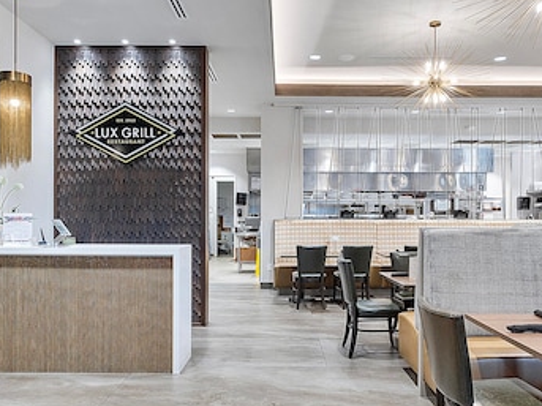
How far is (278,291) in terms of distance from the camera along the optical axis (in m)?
9.45

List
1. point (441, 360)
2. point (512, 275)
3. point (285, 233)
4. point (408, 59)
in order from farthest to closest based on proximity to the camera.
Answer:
1. point (285, 233)
2. point (408, 59)
3. point (512, 275)
4. point (441, 360)

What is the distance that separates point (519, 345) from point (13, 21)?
5.51 m

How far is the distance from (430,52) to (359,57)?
103cm

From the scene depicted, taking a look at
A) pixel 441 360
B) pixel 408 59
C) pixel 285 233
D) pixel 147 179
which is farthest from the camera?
pixel 285 233

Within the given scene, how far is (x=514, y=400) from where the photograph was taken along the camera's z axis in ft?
8.07

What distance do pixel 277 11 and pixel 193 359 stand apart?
4.00 m

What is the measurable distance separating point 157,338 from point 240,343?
1303mm

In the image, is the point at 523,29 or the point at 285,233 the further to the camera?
the point at 285,233

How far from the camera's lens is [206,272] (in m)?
6.58

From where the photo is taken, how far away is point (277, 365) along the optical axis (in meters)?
4.85

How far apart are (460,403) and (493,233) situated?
200cm

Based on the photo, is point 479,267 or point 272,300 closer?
point 479,267

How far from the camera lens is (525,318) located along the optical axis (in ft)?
10.1

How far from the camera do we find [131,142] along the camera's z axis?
21.3 feet

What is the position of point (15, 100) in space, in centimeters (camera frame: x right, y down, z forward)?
(-232, -93, 496)

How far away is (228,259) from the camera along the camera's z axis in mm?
15692

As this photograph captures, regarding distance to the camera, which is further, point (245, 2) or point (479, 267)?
point (245, 2)

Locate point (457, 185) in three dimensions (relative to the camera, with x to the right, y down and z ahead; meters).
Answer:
(3.85, -0.35, 10.90)

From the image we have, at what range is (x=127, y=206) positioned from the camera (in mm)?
6491

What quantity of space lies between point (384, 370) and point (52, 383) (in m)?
2.81

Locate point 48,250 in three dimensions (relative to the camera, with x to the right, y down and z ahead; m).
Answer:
(-1.90, 0.41, 4.61)

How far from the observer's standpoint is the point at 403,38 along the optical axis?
7.09m
